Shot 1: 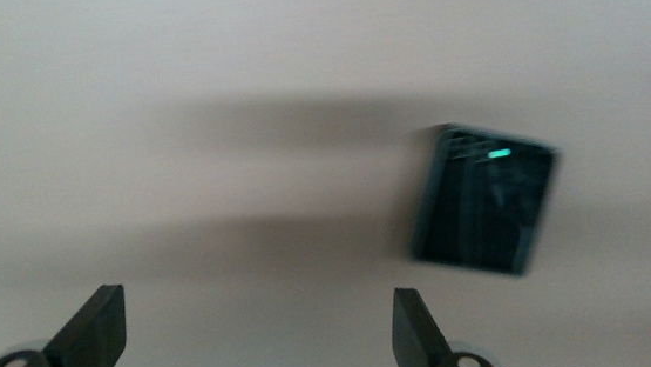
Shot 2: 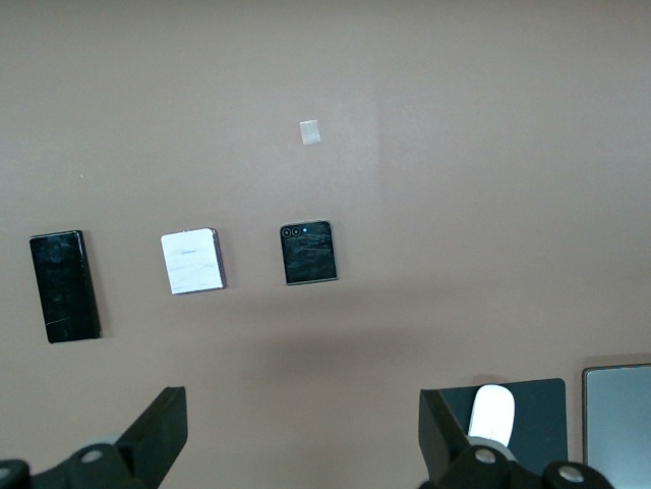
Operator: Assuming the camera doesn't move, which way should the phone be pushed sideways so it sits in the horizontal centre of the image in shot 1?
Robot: left
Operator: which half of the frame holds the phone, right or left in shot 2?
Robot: left
